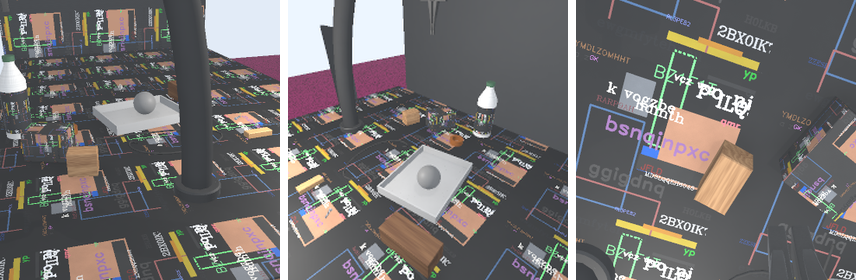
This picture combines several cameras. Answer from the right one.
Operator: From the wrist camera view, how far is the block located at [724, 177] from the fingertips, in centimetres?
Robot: roughly 29.9 cm
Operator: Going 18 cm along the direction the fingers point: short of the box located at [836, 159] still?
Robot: yes
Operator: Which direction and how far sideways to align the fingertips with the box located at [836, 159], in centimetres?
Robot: 7.4 cm to the right
